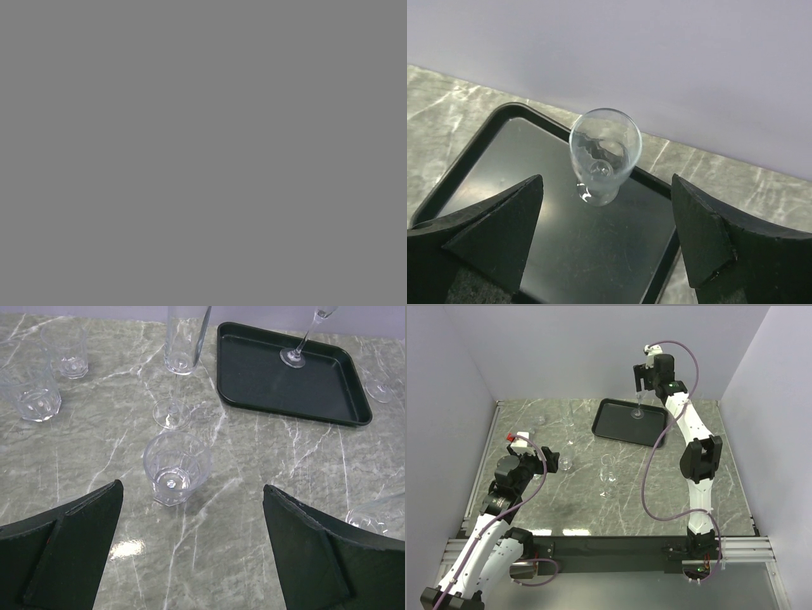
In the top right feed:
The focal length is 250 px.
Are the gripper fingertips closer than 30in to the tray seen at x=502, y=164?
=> Yes
